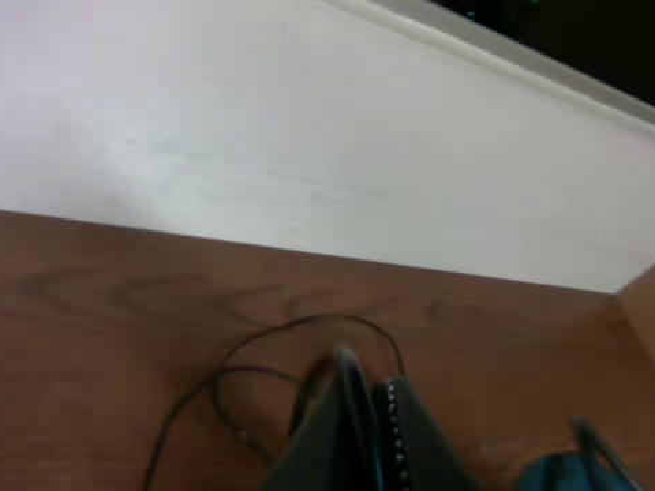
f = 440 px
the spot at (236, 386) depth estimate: 51.7 centimeters
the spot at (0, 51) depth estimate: 41.2 centimeters
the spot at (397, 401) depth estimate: 7.8 centimeters
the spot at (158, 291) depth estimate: 55.9 centimeters
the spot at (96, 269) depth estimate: 54.8 centimeters
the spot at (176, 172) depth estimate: 53.9 centimeters
